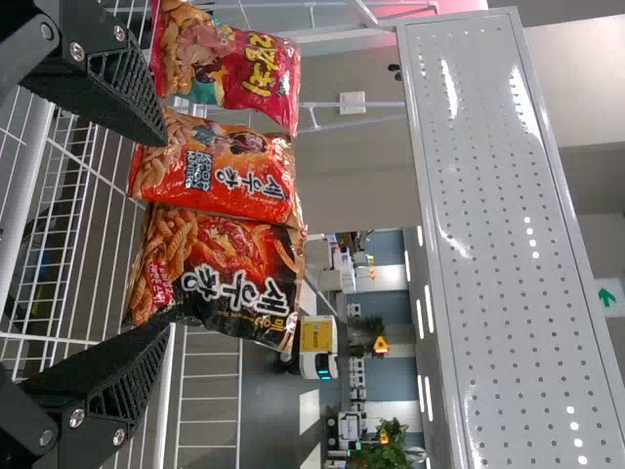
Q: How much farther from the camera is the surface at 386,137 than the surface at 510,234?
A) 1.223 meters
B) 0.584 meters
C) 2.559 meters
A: A)
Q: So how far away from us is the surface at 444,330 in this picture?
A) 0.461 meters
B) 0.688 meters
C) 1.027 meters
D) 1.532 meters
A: A)
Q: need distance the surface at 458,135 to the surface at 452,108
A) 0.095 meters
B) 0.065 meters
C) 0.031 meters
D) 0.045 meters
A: D)
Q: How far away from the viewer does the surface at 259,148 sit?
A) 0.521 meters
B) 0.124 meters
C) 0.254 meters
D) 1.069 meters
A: A)
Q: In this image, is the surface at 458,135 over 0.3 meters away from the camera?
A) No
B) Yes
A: B)
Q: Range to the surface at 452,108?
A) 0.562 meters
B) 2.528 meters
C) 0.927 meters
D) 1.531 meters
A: A)
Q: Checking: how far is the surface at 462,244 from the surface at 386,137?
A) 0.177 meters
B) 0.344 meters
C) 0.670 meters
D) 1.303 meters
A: D)
